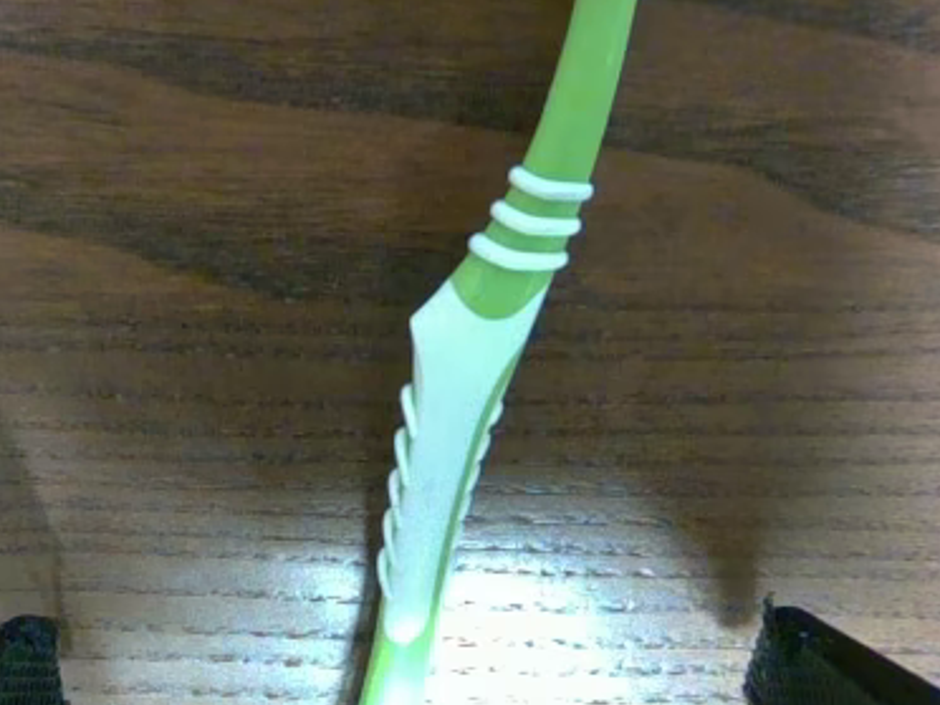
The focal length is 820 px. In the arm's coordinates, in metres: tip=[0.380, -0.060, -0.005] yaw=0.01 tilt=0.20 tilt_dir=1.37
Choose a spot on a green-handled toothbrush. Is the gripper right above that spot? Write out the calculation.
Green-handled toothbrush: pixel (476, 317)
Where the gripper would land: (381, 655)
Error right in the picture ≈ 0.008 m
Error up in the picture ≈ 0.041 m
Picture right, in the arm's axes = (cos(yaw), sin(yaw)) = (cos(0.01), sin(0.01)) = (1.000, 0.010)
Picture up, in the arm's axes = (-sin(yaw), cos(yaw)) = (-0.010, 1.000)
Move = error right * picture right + error up * picture up = 0.008 * (1.000, 0.010) + 0.041 * (-0.010, 1.000) = (0.008, 0.041) m
Goal = tip + move = (0.380, -0.060) + (0.008, 0.041) = (0.388, -0.019) m
Distance to move = sqrt(0.008^2 + 0.041^2) = 0.042 m
Lined up (within 0.02 m)? 0.042 >= 0.02, so no
